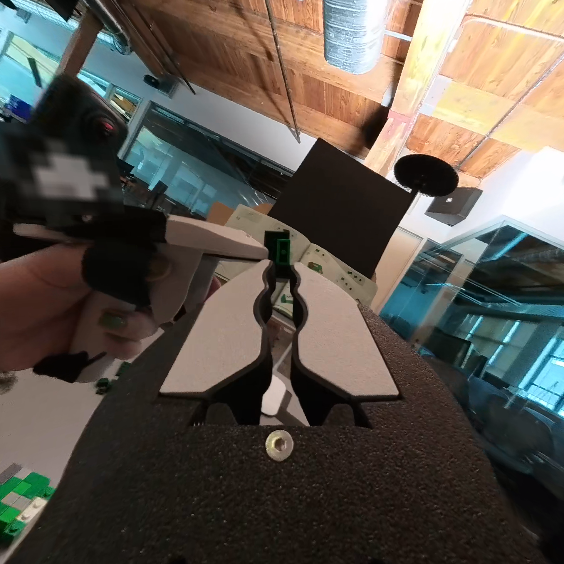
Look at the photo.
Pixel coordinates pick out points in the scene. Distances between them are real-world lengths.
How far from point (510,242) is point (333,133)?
Roughly 2.99 meters
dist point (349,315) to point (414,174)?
Roughly 1.85 meters
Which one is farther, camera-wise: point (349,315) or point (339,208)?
Point (339,208)
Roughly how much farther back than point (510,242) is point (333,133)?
Roughly 0.84 meters
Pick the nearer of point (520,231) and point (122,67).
Point (520,231)
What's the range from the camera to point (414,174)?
Roughly 1.56 meters
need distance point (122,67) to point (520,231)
Roughly 7.64 meters
